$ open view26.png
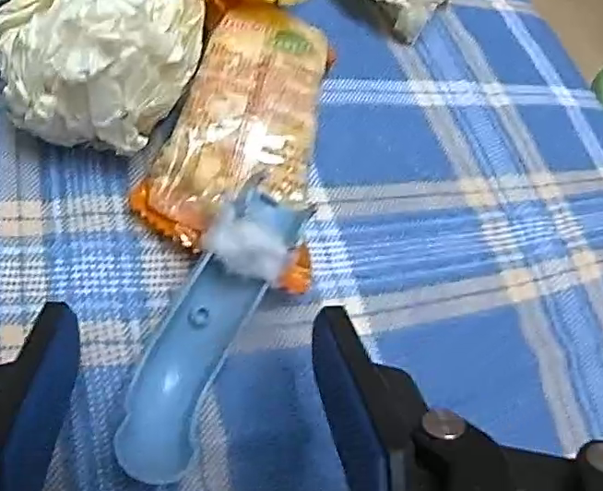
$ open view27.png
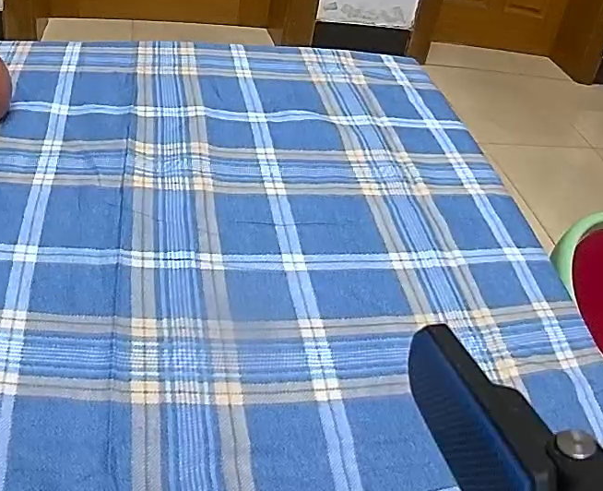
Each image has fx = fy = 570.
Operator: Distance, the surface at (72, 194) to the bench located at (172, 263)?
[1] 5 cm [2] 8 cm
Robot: 2
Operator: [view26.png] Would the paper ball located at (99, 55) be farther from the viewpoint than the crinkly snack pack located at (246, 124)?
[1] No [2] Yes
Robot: 1
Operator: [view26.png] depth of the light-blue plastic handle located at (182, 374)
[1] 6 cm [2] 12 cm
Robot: 2
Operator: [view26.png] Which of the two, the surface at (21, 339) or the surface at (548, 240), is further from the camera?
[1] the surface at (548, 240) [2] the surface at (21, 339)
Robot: 1
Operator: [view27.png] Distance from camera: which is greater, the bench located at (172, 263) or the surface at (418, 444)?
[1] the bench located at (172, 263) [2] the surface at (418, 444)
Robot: 1
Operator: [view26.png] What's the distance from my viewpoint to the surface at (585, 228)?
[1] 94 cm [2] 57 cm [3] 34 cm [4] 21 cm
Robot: 4
